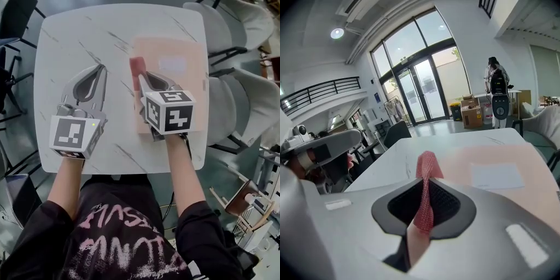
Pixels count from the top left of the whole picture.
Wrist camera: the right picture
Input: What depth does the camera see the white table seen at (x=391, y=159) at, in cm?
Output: The camera is 40.4 centimetres from the white table seen at (x=391, y=159).
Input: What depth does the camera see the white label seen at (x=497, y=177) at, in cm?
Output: The camera is 14.0 centimetres from the white label seen at (x=497, y=177).
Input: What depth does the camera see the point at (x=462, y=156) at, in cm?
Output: The camera is 24.9 centimetres from the point at (x=462, y=156).
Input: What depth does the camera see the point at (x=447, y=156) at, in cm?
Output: The camera is 28.1 centimetres from the point at (x=447, y=156).
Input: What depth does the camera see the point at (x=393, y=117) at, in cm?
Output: The camera is 389.5 centimetres from the point at (x=393, y=117).
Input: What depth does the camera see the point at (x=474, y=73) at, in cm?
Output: The camera is 157.9 centimetres from the point at (x=474, y=73).
